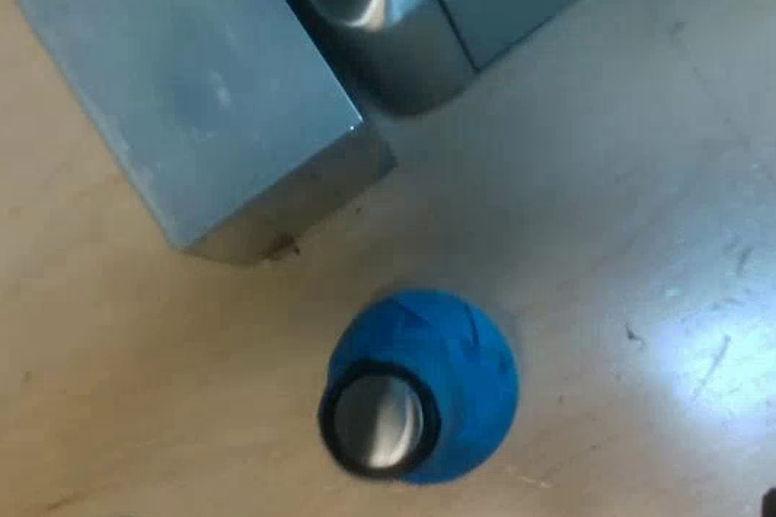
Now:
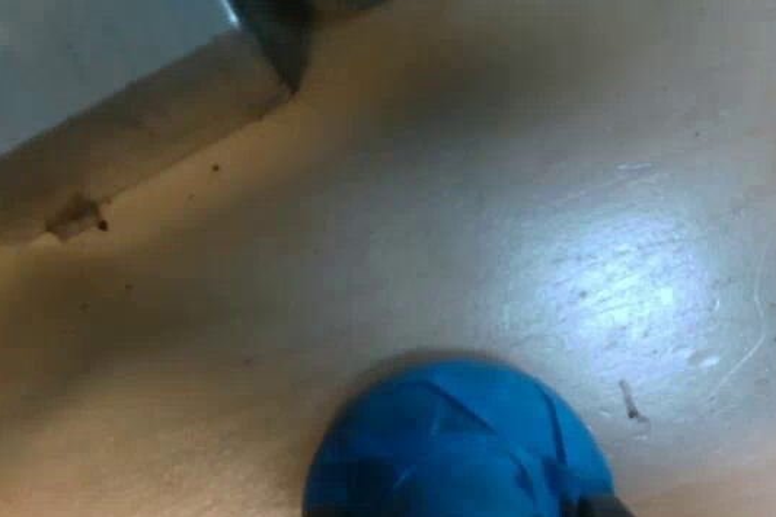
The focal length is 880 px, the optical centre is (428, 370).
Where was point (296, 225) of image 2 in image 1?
[406, 237]
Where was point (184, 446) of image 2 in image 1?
hidden
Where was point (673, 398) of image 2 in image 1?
[653, 320]
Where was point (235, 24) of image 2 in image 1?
[361, 119]
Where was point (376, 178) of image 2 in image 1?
[451, 204]
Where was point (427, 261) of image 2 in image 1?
[486, 250]
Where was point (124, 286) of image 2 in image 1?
[311, 284]
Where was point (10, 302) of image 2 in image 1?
[249, 300]
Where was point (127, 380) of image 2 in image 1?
[315, 340]
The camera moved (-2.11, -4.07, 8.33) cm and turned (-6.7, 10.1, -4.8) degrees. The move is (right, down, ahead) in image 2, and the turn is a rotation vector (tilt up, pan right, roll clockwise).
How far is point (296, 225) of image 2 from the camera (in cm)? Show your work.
In image 1: (406, 237)
Lens distortion: small
Without the rotation = (406, 237) rotated by (6.7, -10.1, 4.8) degrees = (262, 117)
Disparity in y = 117 − 225 = -108 px
Pixels from centre = 117 − 370 = -253 px
Depth = (focal length × move down − pixels from centre × move ahead) / disparity = (880 × (-4.07) − (-253) × 8.33) / (-108) = (-3581.6 − (-2107.49)) / (-108) = -1474.11 / (-108) = 13.6 cm
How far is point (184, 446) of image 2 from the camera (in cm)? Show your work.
In image 1: hidden, so can't triangulate
Estimated depth ≈ 14.3 cm
